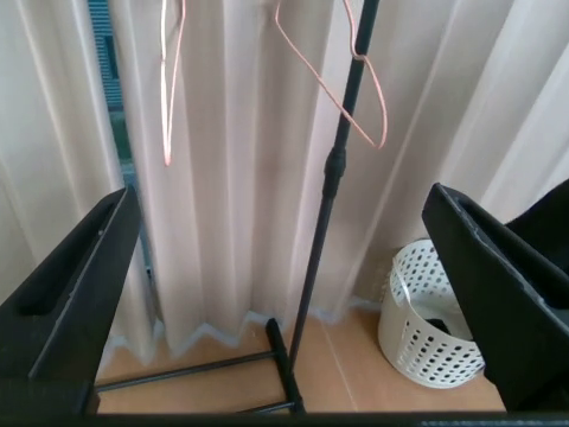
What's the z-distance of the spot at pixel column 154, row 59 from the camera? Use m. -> Its depth is about 0.659m.
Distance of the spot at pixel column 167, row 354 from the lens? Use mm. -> Estimated at 1232mm.
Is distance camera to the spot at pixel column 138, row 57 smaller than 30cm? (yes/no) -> no
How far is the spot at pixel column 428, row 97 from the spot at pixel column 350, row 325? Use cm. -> Best guess: 84.0cm.
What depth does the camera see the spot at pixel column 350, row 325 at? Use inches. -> Roughly 55.1in from the viewpoint.
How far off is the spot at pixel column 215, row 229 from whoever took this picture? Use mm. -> Maybe 960mm.
